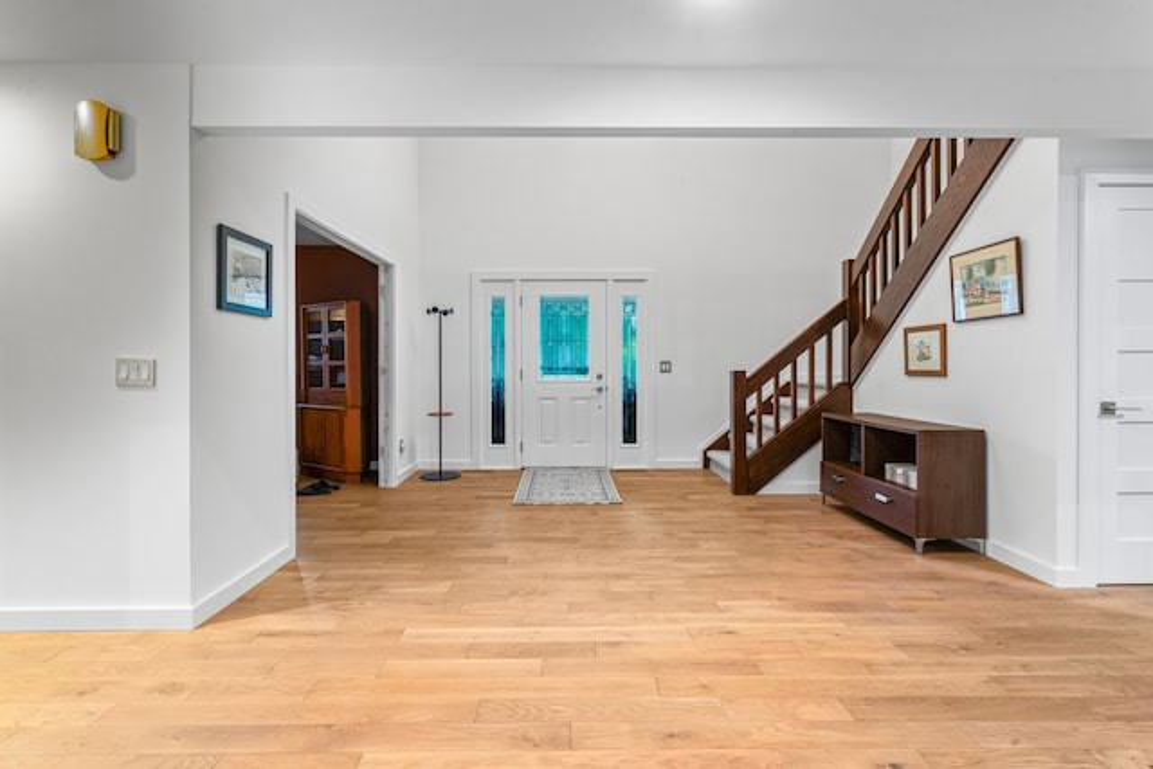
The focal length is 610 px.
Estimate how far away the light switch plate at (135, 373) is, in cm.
252.5
